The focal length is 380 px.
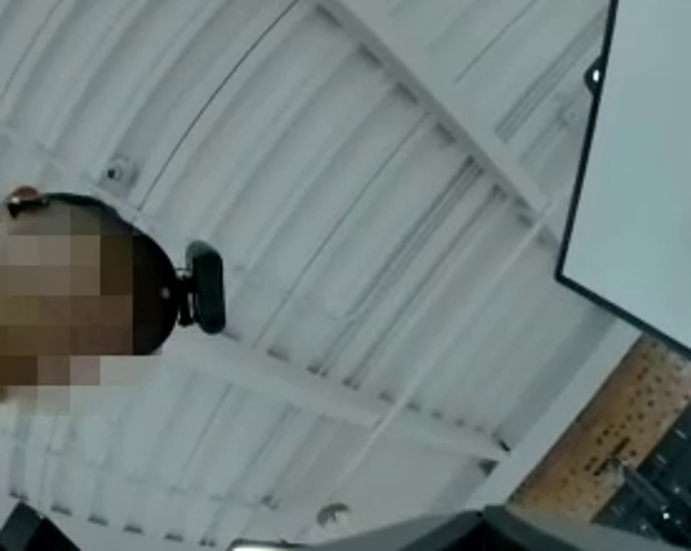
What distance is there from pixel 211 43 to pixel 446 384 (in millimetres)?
2263

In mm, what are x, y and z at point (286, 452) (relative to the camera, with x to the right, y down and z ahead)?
(-404, 1063, 2268)

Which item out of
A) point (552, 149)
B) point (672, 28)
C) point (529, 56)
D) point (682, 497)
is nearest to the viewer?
point (672, 28)

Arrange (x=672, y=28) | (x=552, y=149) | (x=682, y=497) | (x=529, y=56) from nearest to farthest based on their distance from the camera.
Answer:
(x=672, y=28) → (x=682, y=497) → (x=529, y=56) → (x=552, y=149)

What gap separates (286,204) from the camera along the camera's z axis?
1.762 m

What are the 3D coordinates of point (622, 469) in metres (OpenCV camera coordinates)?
(1.211, 0.905, 1.269)

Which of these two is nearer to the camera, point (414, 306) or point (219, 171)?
point (219, 171)

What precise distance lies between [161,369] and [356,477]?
1487 mm

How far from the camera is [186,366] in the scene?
6.237 feet

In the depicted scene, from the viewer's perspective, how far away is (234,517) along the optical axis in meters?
2.366

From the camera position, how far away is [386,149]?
175.8cm

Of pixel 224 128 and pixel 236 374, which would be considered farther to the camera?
pixel 236 374

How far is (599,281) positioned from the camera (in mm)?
588

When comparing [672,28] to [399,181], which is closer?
[672,28]

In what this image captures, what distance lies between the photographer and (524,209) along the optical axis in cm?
194.8

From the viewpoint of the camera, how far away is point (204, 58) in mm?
1461

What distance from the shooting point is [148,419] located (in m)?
1.953

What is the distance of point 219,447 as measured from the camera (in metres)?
2.130

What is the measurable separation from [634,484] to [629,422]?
0.962 m

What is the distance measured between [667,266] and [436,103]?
4.436 feet

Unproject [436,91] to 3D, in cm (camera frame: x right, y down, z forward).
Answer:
(34.6, -79.0, 151.5)

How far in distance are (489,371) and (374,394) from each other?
34.42 inches

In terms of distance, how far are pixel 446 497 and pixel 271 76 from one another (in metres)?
3.271
